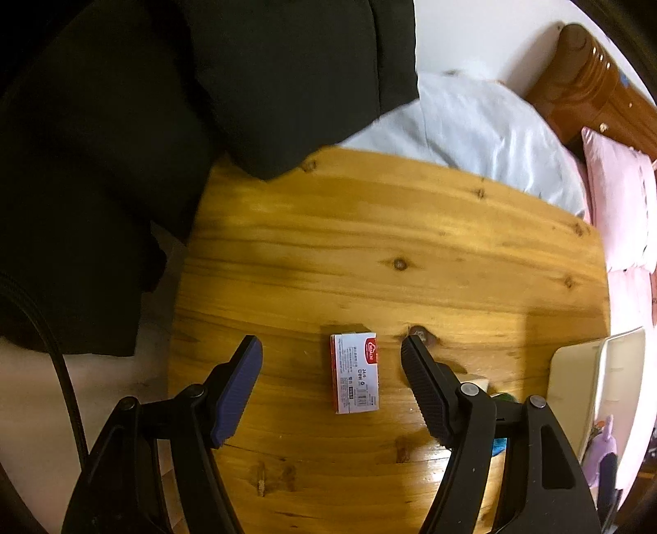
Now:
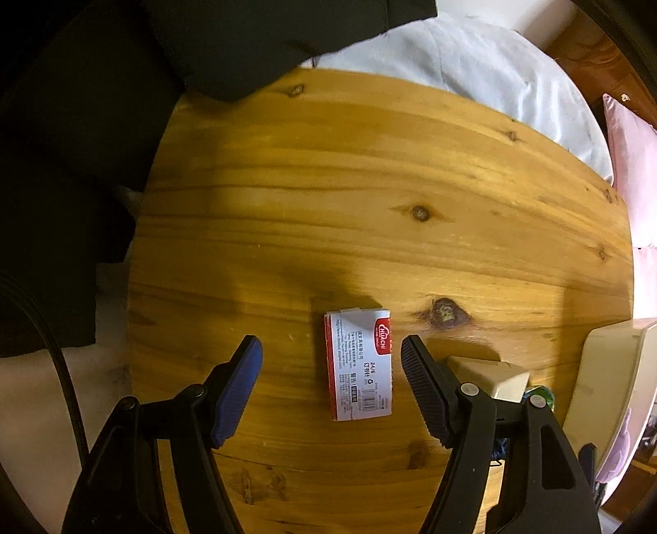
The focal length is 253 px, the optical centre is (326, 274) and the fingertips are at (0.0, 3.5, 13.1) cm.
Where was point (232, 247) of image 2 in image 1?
[260, 286]
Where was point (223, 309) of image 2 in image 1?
[253, 331]
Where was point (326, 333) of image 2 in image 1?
[331, 348]
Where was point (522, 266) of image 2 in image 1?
[483, 300]
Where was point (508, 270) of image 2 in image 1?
[470, 303]
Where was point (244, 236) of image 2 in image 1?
[269, 279]
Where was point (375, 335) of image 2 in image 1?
[366, 350]
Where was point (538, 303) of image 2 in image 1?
[500, 328]
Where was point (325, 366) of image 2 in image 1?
[330, 373]
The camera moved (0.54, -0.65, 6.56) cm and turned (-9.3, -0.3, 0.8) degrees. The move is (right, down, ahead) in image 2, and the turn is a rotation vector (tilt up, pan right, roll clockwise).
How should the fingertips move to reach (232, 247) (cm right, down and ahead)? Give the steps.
Same point in image 1: (260, 286)
Lens distortion: too large to triangulate
Depth by eye ≈ 15.7 cm
Right of the camera ≈ -6.2 cm
Down from the camera ≈ -1.8 cm
Offset = (right, down, depth) − fingertips = (-6.2, -1.8, 15.7) − (0.0, 3.5, 13.1) = (-6.2, -5.3, 2.6) cm
Would closing now pinch that exact spot? no
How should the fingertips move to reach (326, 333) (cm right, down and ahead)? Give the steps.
Same point in image 1: (331, 348)
Lens distortion: small
Without the rotation = (331, 348) rotated by (9.3, 0.3, -0.8) degrees = (333, 305)
Parallax in y = 305 − 333 = -28 px
Pixels from centre = 305 − 274 = 31 px
Depth = (focal length × move down − pixels from centre × move ahead) ÷ parallax = (253 × (-0.65) − 31 × 6.56) ÷ (-28) = (-164.45 − 203.36) ÷ (-28) = -367.81 ÷ (-28) = 13.1 cm
Right of the camera = (x − centre x) × depth ÷ focal length = (326 − 326) × 13.1 ÷ 253 = 0.0 cm
Down from the camera = (y − centre y) × depth ÷ focal length = (333 − 274) × 13.1 ÷ 253 = 3.1 cm
Offset = (right, down, depth) − fingertips = (0.0, 3.1, 13.1) − (0.0, 3.5, 13.1) = (0.0, -0.4, 0.0) cm
Would closing now pinch that exact spot? yes
